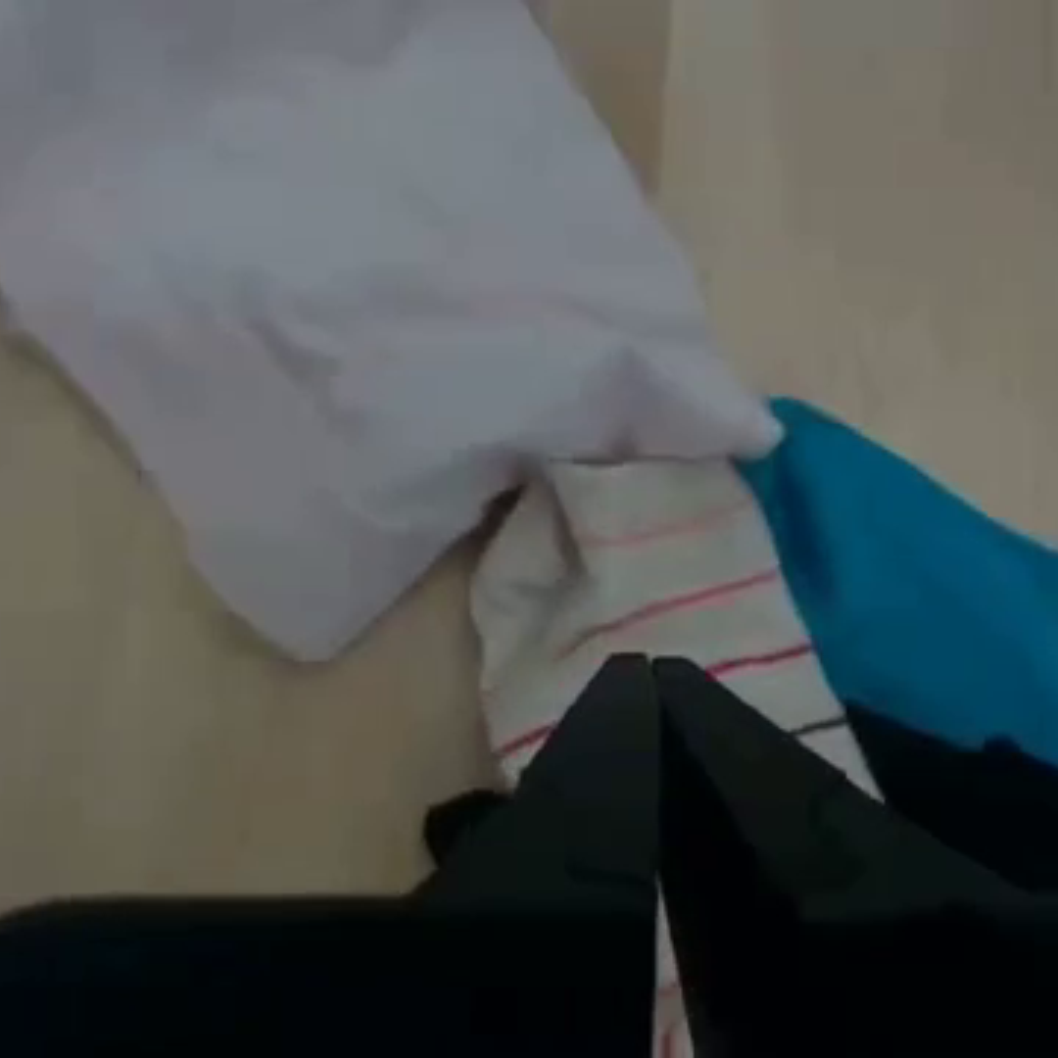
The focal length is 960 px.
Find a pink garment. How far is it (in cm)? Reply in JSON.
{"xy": [301, 216], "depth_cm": 26.3}
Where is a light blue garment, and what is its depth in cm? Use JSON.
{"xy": [991, 642], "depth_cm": 24.3}
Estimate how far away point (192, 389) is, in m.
0.25
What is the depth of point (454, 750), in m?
0.24
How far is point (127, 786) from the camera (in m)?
0.23
